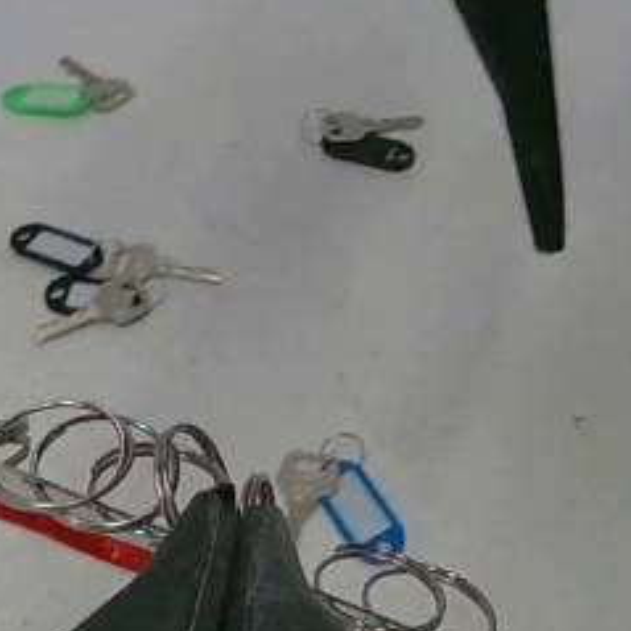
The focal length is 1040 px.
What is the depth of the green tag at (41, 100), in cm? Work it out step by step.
Actual size ≈ 4.8 cm
Edge pixels: (3, 100), (93, 100)
Apparent size = 93 − 3 = 90 px
Depth = focal length × actual size ÷ apparent size = 1040 × 4.8 ÷ 90 = 55.5 cm
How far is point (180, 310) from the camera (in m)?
0.470
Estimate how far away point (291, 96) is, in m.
0.548
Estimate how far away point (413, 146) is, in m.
0.526
